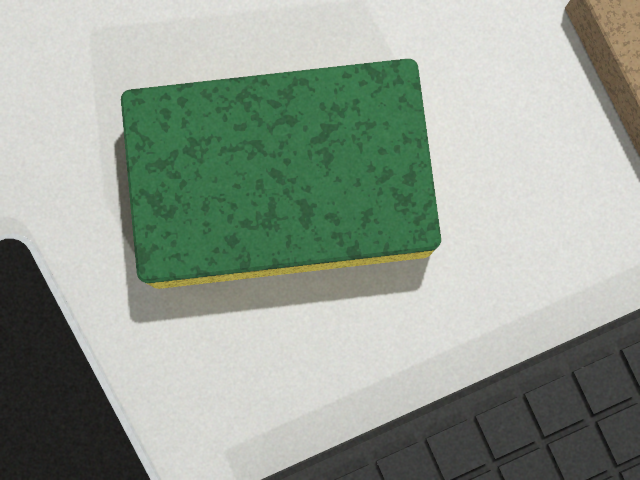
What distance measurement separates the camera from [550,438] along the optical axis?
348 mm

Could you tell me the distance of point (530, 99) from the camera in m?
0.38

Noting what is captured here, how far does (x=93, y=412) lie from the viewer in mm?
354

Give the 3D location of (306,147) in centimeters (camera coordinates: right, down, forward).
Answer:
(-0.5, -3.2, 34.6)

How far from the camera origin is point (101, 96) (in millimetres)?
378

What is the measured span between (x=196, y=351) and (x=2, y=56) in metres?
0.14

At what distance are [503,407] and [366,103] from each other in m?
0.12

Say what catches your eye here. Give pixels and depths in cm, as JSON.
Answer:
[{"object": "sponge", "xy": [279, 173], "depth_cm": 34.4}]

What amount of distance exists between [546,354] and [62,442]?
0.575 feet

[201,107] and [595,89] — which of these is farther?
[595,89]

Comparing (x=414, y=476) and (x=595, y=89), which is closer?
(x=414, y=476)

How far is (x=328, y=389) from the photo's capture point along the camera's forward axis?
1.193ft

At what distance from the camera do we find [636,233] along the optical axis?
1.219 feet

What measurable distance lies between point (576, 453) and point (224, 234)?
5.66 inches

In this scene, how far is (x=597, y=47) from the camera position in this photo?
0.37 metres

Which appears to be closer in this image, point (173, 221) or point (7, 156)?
point (173, 221)

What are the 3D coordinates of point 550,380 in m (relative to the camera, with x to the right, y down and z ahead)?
(0.082, 0.050, 0.350)

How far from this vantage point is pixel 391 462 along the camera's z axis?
34.3 cm
